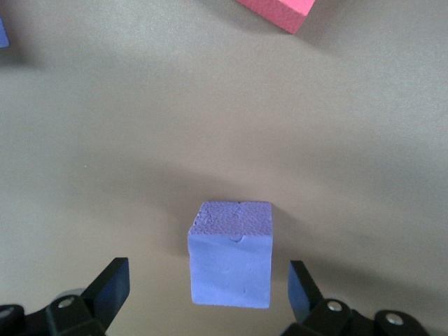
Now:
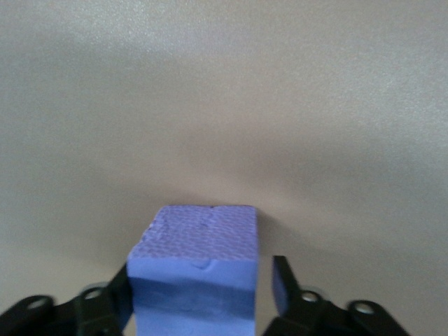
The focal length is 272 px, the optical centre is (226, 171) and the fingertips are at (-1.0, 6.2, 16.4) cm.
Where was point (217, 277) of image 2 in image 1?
[247, 247]
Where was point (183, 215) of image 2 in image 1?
[220, 208]
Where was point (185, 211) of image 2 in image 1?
[221, 205]
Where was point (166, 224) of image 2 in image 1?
[208, 214]
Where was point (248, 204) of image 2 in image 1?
[266, 201]
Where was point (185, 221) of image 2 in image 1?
[221, 212]
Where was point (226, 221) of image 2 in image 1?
[250, 212]
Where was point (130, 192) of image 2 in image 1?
[180, 191]
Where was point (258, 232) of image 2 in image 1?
[273, 220]
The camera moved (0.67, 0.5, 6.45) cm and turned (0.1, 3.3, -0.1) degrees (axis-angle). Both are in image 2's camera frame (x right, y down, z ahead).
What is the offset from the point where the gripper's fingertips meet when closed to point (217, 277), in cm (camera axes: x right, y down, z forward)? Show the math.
Same point in image 1: (247, 247)
Lens distortion: small
With the camera's turn undone = (247, 247) rotated by (-0.1, -3.3, 0.1) degrees = (231, 247)
Disparity in y = 247 − 277 = -30 px
Pixels from centre = 247 − 171 = 76 px
Depth = (focal length × move down − pixels from centre × move ahead) / disparity = (272 × 0.5 − 76 × 6.45) / (-30) = (136 − 490.2) / (-30) = -354.2 / (-30) = 11.8 cm
Right of the camera = (x − centre x) × depth / focal length = (217 − 226) × 11.8 / 272 = -0.4 cm
Down from the camera = (y − centre y) × depth / focal length = (277 − 171) × 11.8 / 272 = 4.6 cm
Offset = (right, down, depth) − fingertips = (-0.4, 4.6, 11.8) − (-1.0, 6.2, 16.4) = (0.6, -1.6, -4.6) cm
Between the fingers? no
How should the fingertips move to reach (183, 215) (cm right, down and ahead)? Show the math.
Same point in image 1: (220, 208)
Lens distortion: small
With the camera's turn undone = (220, 208) rotated by (-0.1, -3.3, 0.1) degrees = (204, 209)
Disparity in x = 204 − 183 = 21 px
Pixels from centre = 204 − 226 = -22 px
Depth = (focal length × move right − pixels from centre × move ahead) / disparity = (272 × 0.67 − (-22) × 6.45) / 21 = (182.24 − (-141.9)) / 21 = 324.14 / 21 = 15.4 cm
Right of the camera = (x − centre x) × depth / focal length = (183 − 226) × 15.4 / 272 = -2.4 cm
Down from the camera = (y − centre y) × depth / focal length = (215 − 171) × 15.4 / 272 = 2.5 cm
Offset = (right, down, depth) − fingertips = (-2.4, 2.5, 15.4) − (-1.0, 6.2, 16.4) = (-1.4, -3.7, -1.0) cm
Between the fingers? no
